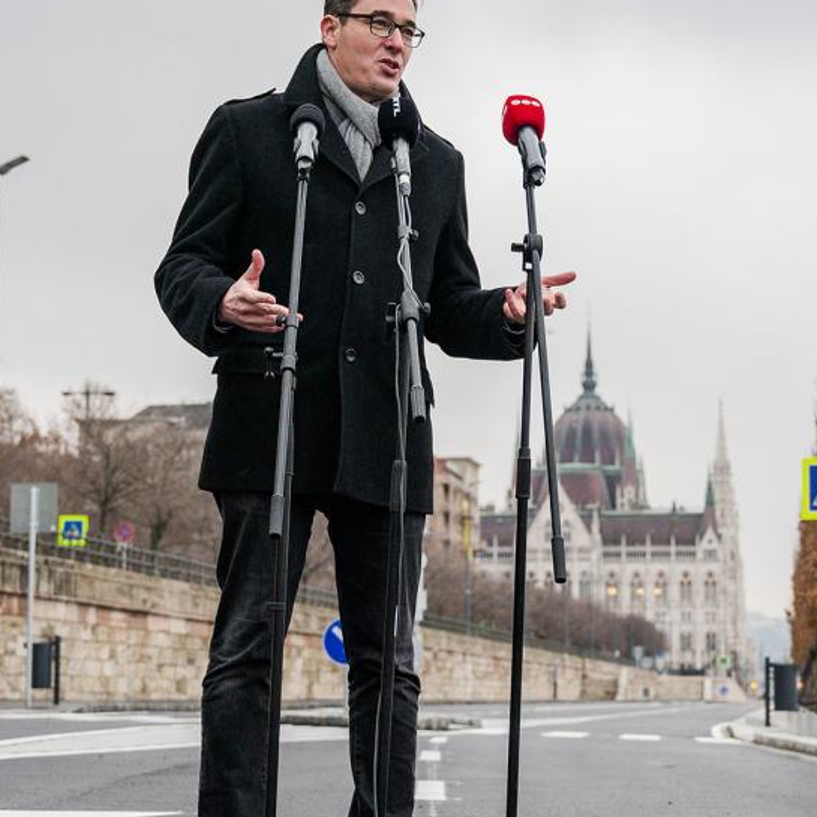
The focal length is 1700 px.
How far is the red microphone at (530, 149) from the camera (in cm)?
427.3
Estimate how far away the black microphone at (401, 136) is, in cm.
408.2
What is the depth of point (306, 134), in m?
3.949
